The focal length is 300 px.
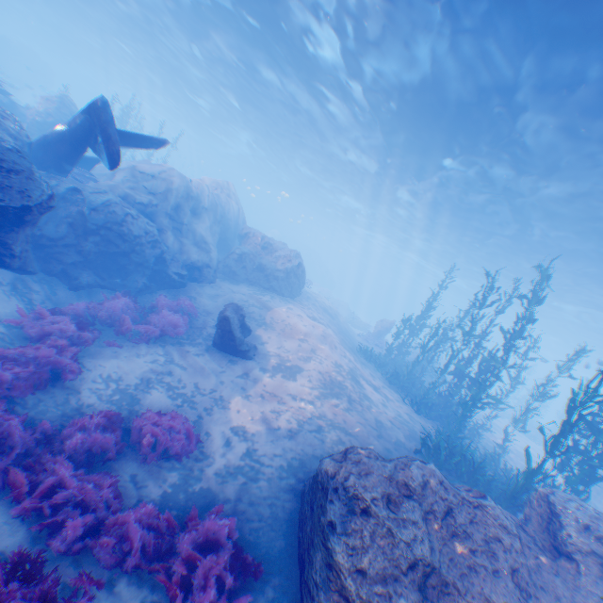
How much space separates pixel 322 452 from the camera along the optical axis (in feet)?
25.9

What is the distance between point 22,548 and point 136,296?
32.6 ft

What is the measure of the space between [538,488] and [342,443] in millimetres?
4456

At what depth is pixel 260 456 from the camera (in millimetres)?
7445

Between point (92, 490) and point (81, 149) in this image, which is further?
point (81, 149)

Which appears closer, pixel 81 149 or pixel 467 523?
pixel 467 523

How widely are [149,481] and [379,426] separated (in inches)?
261

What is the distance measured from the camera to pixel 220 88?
86.4ft

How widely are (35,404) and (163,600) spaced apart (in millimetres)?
4691

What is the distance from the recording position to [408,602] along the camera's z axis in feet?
13.8

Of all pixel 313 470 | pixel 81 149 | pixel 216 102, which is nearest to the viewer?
pixel 313 470

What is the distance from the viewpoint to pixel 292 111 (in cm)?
2295

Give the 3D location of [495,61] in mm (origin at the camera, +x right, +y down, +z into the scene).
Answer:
(6878, -8519, 10711)

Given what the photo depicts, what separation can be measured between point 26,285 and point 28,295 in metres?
0.44

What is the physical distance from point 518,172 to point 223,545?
19.4 metres

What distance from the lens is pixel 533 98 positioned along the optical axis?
11.2m

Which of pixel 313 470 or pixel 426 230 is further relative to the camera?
pixel 426 230

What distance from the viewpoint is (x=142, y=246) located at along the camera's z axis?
12336 mm

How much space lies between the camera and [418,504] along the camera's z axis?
529 centimetres

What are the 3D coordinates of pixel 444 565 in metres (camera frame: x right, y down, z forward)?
(2.32, 4.29, 4.90)

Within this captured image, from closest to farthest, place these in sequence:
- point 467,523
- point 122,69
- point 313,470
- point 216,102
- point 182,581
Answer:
point 182,581, point 467,523, point 313,470, point 216,102, point 122,69

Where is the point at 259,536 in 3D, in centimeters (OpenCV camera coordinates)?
(-79, 444, 569)

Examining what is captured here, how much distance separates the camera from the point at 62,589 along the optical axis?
3.95 metres
